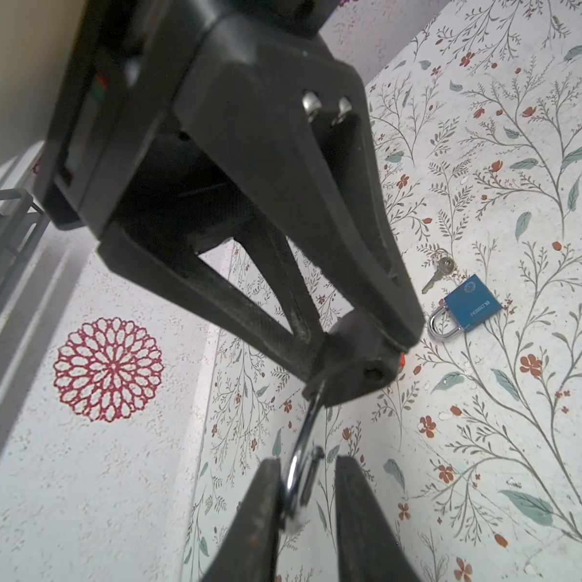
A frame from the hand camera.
[request] Gripper's trailing side when heading for the blue padlock at (469, 306), camera view: right or left?
[reply] Left
[request] Would shifting the gripper to the right, as the camera sees it, shrink its sideways misalignment with the blue padlock at (469, 306)?
[reply] Yes
